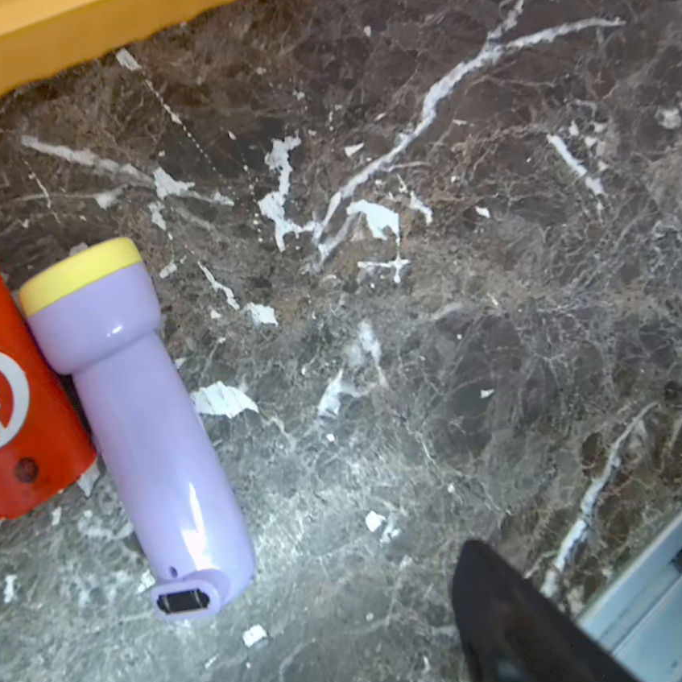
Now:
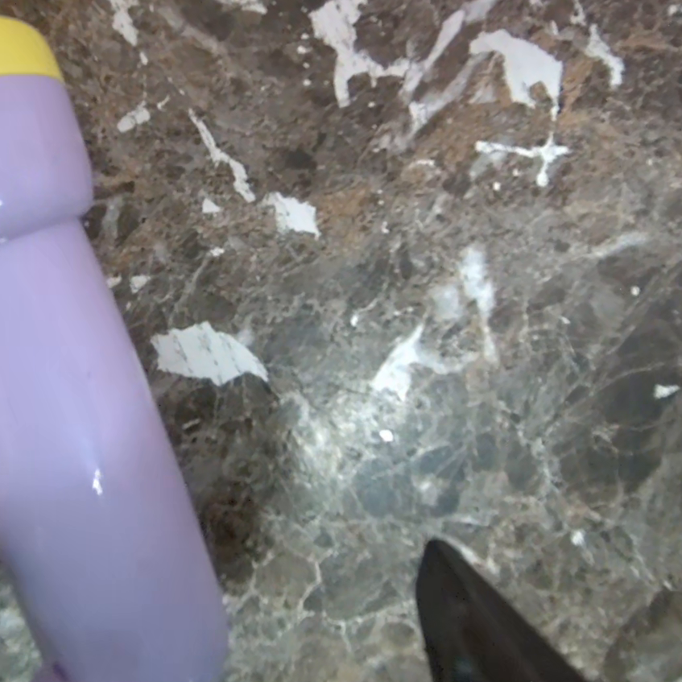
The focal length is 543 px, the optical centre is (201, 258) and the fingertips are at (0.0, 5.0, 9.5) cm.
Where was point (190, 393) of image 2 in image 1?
[215, 425]
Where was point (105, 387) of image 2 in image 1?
[179, 419]
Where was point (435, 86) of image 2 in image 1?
[330, 234]
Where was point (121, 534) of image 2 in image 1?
[199, 492]
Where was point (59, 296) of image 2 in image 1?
[152, 372]
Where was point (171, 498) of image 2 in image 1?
[219, 478]
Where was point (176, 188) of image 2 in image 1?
[195, 306]
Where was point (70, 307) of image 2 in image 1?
[158, 377]
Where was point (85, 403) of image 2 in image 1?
[171, 428]
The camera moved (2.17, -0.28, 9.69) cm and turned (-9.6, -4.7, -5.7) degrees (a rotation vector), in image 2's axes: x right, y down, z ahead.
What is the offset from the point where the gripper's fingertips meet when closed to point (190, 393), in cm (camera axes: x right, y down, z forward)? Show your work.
Match in image 1: (215, 425)
Lens distortion: small, but non-square pixels can throw off triangulation
Estimated depth ≈ 12.7 cm
Right of the camera ≈ -0.3 cm
Down from the camera ≈ 3.0 cm
From the fingertips = (right, down, depth) − fingertips = (-0.3, 3.0, 12.7) − (0.0, 5.0, 9.5) = (-0.3, -2.0, 3.2) cm
Between the fingers? no
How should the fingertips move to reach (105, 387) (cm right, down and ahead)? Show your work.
Match in image 1: (179, 419)
Lens distortion: small
With the camera's turn undone = (179, 419) rotated by (9.6, 4.7, 5.7) degrees = (213, 323)
Shift in x = 213 − 105 = 108 px
Pixels from centre = 213 − 201 = 12 px
Depth = (focal length × move right − pixels from centre × move ahead) / shift = (543 × 2.17 − 12 × 9.69) / 108 = (1178.31 − 116.28) / 108 = 1062.03 / 108 = 9.8 cm
Right of the camera = (x − centre x) × depth / focal length = (105 − 201) × 9.8 / 543 = -1.7 cm
Down from the camera = (y − centre y) × depth / focal length = (387 − 258) × 9.8 / 543 = 2.3 cm
From the fingertips = (right, down, depth) − fingertips = (-1.7, 2.3, 9.8) − (0.0, 5.0, 9.5) = (-1.7, -2.7, 0.3) cm
Between the fingers? no
